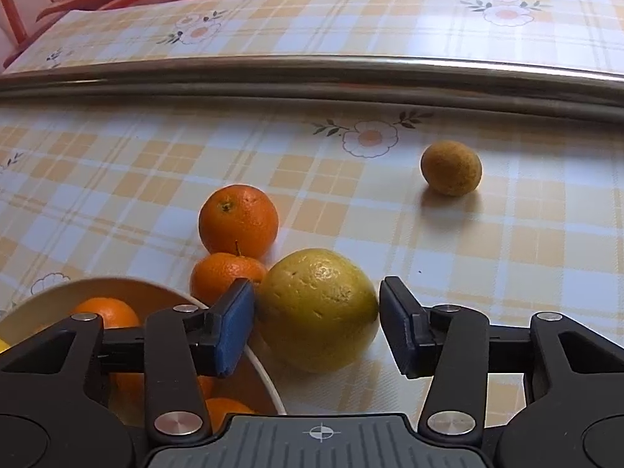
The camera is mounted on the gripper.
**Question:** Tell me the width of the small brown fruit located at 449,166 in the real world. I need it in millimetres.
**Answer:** 30 mm.

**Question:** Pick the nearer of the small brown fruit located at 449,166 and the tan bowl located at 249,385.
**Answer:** The tan bowl.

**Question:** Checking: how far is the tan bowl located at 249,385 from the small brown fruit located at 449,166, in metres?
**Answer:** 0.129 m.

